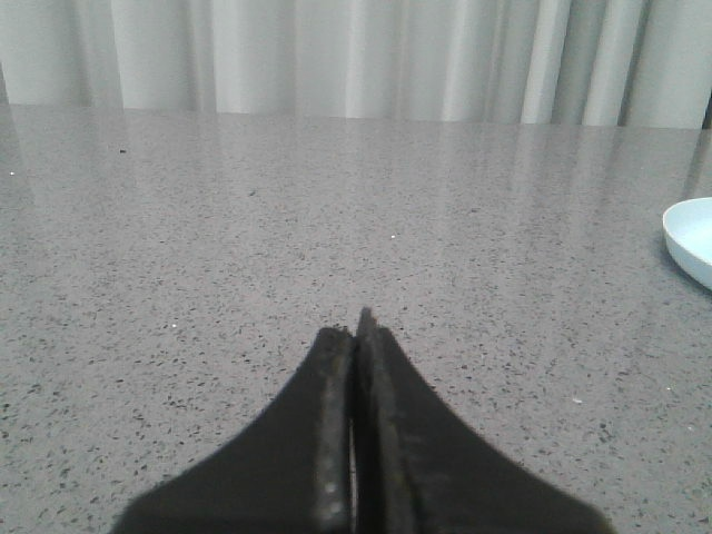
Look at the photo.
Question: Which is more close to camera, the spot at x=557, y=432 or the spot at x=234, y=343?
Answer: spot at x=557, y=432

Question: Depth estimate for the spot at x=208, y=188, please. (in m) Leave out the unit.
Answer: 0.461

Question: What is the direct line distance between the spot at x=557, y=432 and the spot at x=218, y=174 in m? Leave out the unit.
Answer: 0.373

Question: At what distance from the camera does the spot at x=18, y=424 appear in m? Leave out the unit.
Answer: 0.210

